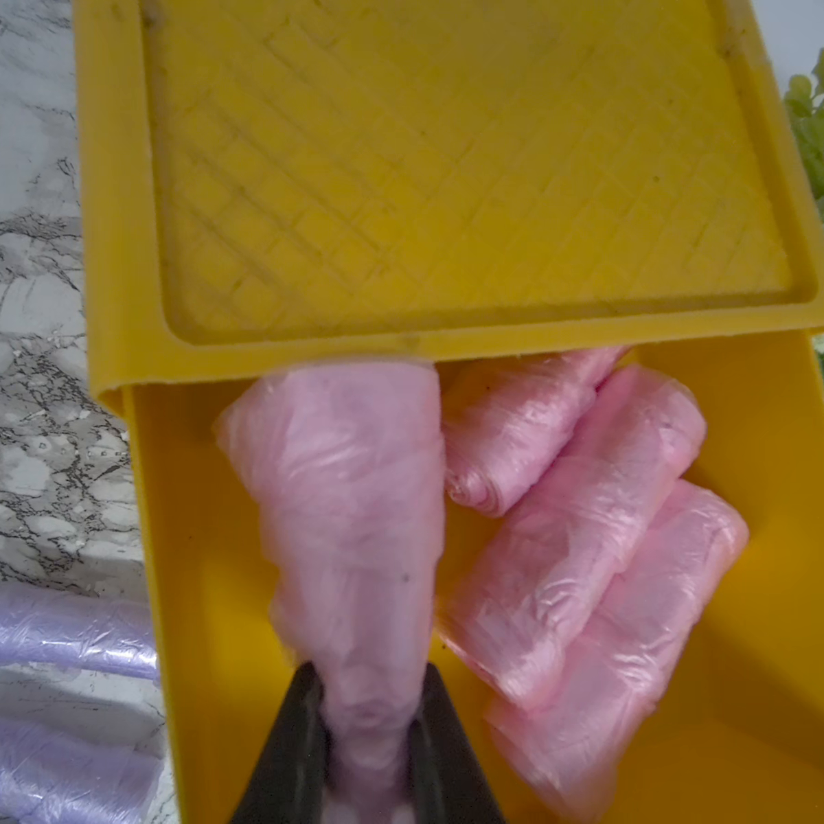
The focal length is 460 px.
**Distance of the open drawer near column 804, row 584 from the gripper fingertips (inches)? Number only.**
5.7

